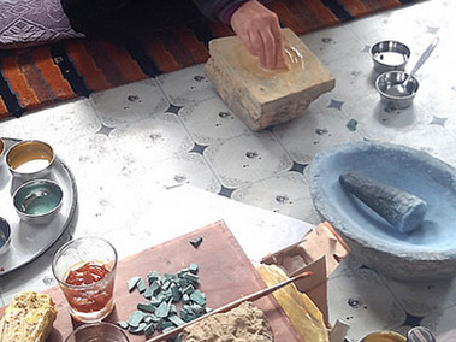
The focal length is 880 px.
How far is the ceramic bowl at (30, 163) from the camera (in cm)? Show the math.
Opposite edges: (5, 157), (54, 157)
Actual span: about 10.2 cm
Span in the image = 54 - 5 = 49 px
Distance from the camera = focal length * actual span / span in the image = 880 * 10.2 / 49 = 183.2 cm
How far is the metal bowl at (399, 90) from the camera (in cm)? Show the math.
Opposite edges: (375, 85), (419, 85)
Actual span: about 10.1 cm
Span in the image = 419 - 375 = 44 px
Distance from the camera = focal length * actual span / span in the image = 880 * 10.1 / 44 = 202.0 cm
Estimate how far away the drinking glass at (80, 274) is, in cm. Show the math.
Opposite edges: (84, 236), (84, 323)
Actual span: about 12.6 cm
Span in the image = 323 - 236 = 87 px
Distance from the camera = focal length * actual span / span in the image = 880 * 12.6 / 87 = 127.4 cm
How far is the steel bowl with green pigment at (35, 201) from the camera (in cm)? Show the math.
Opposite edges: (13, 201), (63, 201)
Actual span: about 9.8 cm
Span in the image = 63 - 13 = 50 px
Distance from the camera = focal length * actual span / span in the image = 880 * 9.8 / 50 = 172.5 cm
